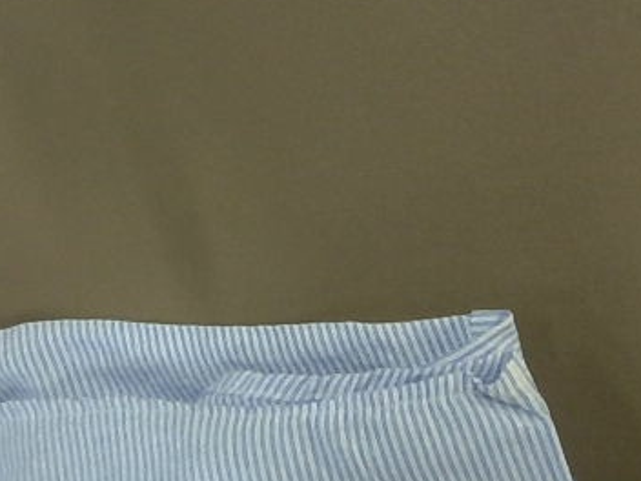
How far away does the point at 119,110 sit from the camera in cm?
25.1

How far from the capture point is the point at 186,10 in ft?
0.793

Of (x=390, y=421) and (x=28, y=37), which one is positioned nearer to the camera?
(x=390, y=421)

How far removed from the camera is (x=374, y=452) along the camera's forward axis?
0.772 ft

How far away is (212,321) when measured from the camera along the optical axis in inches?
9.96

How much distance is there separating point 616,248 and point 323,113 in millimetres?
87

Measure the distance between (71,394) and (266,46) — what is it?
0.121 m

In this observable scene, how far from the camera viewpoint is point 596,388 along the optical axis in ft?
0.737

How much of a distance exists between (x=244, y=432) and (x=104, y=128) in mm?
99

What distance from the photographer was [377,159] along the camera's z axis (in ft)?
0.765

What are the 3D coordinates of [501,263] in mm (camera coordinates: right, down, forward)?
(49, 6, 227)

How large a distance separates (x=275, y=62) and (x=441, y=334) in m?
0.089

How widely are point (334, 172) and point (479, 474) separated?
0.091 meters

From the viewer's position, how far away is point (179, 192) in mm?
250

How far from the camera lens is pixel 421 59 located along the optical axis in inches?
8.90

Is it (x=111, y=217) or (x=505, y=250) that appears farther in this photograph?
(x=111, y=217)

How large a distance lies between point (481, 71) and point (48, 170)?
134 mm

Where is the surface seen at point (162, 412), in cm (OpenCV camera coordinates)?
(-4.7, 5.1, 25.7)

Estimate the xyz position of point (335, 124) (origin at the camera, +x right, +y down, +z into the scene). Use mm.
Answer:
(4, -32, 235)

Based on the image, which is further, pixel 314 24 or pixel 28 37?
pixel 28 37

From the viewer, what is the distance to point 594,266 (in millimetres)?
220
